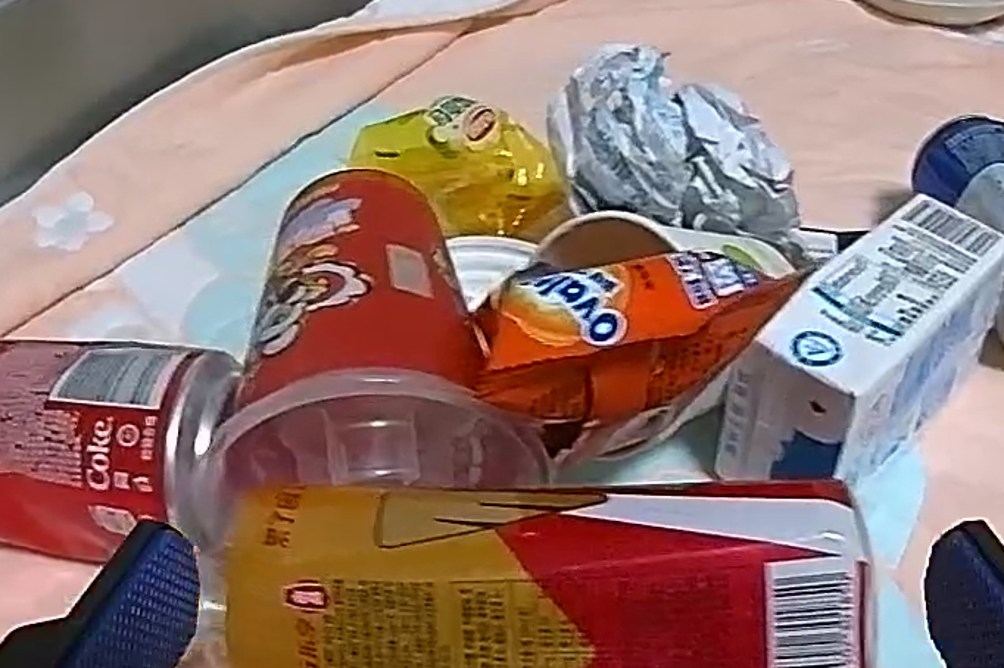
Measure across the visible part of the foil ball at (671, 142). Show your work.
True size ≈ 9.2 cm
Endpoints: (548, 116), (790, 168)
Size in the image = √((790 − 548)² + (168 − 116)²) = 248 px
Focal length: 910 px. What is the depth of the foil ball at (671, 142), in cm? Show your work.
Distance from the camera = focal length × true size ÷ size in the image = 910 × 9.2 ÷ 248 = 33.8 cm
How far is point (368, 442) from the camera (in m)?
0.212
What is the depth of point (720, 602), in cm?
17.3
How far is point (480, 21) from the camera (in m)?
0.611
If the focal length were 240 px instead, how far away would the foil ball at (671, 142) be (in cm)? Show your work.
Distance from the camera = focal length × true size ÷ size in the image = 240 × 9.2 ÷ 248 = 8.9 cm
